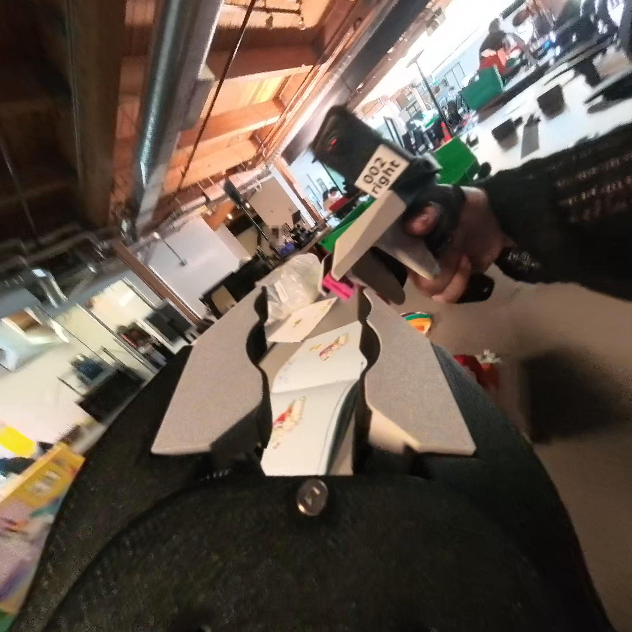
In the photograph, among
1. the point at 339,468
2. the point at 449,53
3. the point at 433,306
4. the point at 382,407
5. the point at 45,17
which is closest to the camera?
the point at 382,407

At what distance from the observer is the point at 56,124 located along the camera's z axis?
2928 millimetres

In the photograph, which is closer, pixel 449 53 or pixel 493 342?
pixel 493 342

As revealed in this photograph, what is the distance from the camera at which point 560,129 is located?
2.632 feet

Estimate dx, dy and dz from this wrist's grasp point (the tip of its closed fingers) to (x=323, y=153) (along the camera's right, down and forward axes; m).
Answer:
(0.006, -0.127, 0.079)

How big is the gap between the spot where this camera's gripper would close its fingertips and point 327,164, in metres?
0.15

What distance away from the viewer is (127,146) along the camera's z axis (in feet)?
12.07

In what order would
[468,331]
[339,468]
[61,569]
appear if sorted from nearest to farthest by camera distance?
[61,569] → [339,468] → [468,331]

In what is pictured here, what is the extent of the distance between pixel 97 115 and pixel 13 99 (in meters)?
0.55

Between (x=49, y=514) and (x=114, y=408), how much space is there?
302.0 cm

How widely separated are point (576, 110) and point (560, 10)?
12.715 ft

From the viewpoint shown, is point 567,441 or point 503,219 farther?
point 503,219

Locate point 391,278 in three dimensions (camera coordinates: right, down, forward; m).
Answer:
(0.055, -0.027, 0.192)

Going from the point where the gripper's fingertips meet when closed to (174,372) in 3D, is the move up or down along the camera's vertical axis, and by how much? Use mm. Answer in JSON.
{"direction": "down", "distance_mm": 32}

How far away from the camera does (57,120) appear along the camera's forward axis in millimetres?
2847

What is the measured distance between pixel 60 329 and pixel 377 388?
6595 millimetres

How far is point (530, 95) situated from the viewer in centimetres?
167.2

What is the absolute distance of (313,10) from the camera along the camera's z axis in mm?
4394

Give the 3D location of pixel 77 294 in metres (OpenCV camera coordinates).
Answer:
(-4.299, -0.394, 4.773)

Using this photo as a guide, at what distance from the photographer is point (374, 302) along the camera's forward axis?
11.8 centimetres

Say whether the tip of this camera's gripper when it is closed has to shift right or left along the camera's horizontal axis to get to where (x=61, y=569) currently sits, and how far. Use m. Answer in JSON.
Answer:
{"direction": "left", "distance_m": 0.043}

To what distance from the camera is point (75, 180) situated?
11.175ft

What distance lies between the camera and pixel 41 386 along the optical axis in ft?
14.65

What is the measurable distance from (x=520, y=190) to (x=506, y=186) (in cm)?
1.1

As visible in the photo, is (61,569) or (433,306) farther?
(433,306)

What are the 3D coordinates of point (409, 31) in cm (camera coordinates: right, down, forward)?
(169.0, -512.9, 478.5)

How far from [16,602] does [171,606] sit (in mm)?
374
